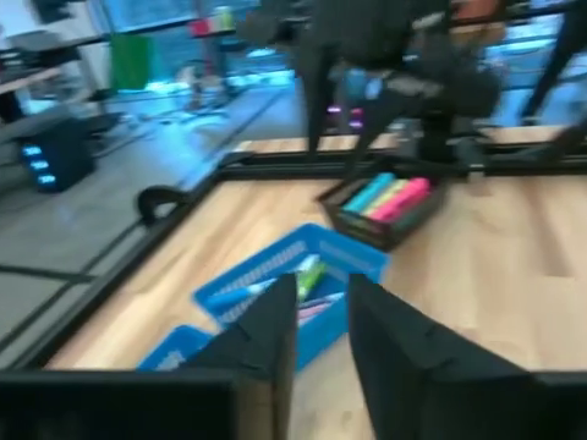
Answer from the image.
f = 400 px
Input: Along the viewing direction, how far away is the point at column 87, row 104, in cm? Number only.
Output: 417.4
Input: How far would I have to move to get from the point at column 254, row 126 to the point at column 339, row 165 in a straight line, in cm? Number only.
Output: 330.7
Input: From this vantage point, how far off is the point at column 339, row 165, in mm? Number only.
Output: 646
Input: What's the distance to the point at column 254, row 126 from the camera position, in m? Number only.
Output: 3.821
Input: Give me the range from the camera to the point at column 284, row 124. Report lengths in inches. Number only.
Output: 147.1
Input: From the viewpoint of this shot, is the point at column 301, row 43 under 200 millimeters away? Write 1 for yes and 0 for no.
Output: 0
